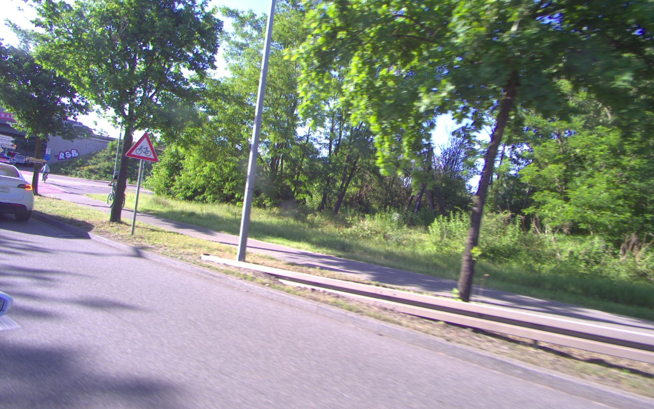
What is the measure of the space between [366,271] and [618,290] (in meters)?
5.98

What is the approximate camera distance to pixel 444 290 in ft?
23.7

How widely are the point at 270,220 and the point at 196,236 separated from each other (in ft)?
22.1

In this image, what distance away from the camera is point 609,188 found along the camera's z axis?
11197 mm

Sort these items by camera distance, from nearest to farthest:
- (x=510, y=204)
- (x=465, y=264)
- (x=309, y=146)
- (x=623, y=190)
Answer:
(x=465, y=264) → (x=623, y=190) → (x=510, y=204) → (x=309, y=146)

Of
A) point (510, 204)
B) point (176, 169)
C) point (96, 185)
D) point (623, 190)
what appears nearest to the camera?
point (623, 190)

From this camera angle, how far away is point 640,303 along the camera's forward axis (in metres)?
7.73

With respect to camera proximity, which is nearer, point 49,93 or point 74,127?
point 49,93

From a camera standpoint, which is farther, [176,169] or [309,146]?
[176,169]

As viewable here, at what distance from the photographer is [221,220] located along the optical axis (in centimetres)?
1591

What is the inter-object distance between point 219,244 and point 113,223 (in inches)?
159

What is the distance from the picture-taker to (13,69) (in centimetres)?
1484

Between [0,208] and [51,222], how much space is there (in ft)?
5.52

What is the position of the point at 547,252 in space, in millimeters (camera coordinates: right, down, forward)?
(6904, 1161, 10608)

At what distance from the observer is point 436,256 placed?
34.3ft

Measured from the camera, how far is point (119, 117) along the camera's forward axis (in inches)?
402

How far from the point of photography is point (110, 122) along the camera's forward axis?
9.86m

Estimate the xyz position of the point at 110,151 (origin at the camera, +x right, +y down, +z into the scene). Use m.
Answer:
(-36.21, -9.91, 55.77)

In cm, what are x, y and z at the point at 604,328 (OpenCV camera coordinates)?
(474, 189, 577)

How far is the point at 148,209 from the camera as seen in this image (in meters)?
19.0

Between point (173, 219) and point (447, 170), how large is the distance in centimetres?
1961

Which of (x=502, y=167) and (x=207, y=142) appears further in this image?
(x=207, y=142)

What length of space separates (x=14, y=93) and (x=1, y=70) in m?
1.36
